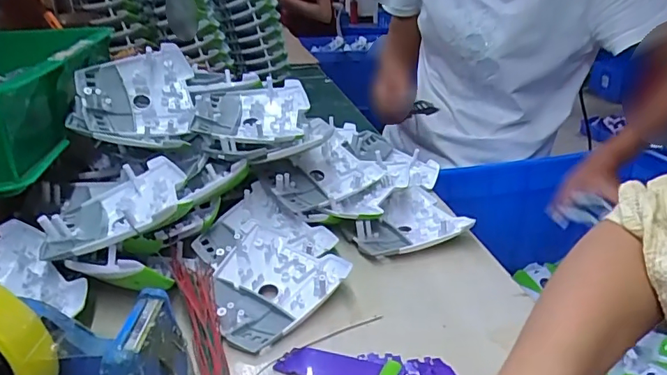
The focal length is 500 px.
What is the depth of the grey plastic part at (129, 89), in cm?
49.7
